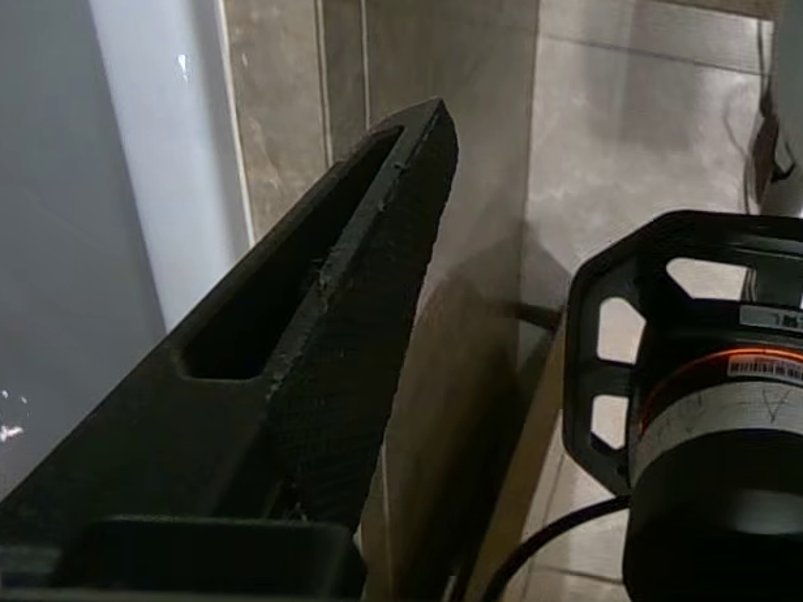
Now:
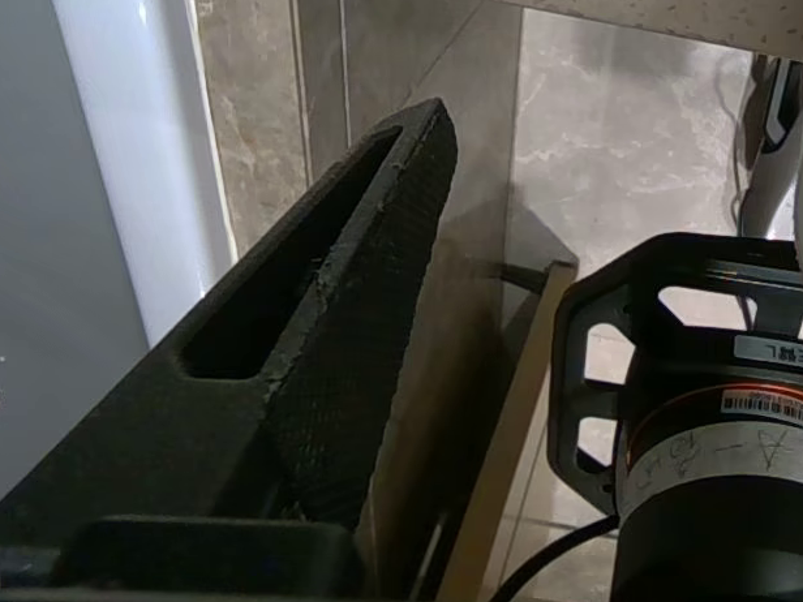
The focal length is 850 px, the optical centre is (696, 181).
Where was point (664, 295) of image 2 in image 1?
[671, 267]
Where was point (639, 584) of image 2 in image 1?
[652, 529]
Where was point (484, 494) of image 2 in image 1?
[499, 530]
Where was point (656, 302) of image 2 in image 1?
[664, 275]
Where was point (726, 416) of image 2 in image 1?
[732, 378]
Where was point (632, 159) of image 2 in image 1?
[644, 196]
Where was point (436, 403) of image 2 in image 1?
[451, 439]
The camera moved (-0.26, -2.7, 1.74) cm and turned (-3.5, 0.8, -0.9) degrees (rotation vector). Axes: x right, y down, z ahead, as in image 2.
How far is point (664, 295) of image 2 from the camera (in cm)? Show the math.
Same point in image 1: (671, 267)
Lens distortion: small
Without the rotation = (671, 267) rotated by (3.5, -0.8, 0.9) degrees = (658, 214)
Parallax in y = 214 - 295 = -81 px
Pixels from centre = 214 - 181 = 33 px
Depth = (focal length × move down - pixels from centre × move ahead) / parallax = (850 × (-2.7) - 33 × 1.74) / (-81) = (-2295 - 57.42) / (-81) = -2352.42 / (-81) = 29.0 cm
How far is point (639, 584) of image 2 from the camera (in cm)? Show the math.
Same point in image 1: (652, 529)
Lens distortion: small
Without the rotation = (652, 529) rotated by (3.5, -0.8, 0.9) degrees = (636, 469)
Parallax in y = 469 - 584 = -115 px
Pixels from centre = 469 - 181 = 288 px
Depth = (focal length × move down - pixels from centre × move ahead) / parallax = (850 × (-2.7) - 288 × 1.74) / (-115) = (-2295 - 501.12) / (-115) = -2796.12 / (-115) = 24.3 cm
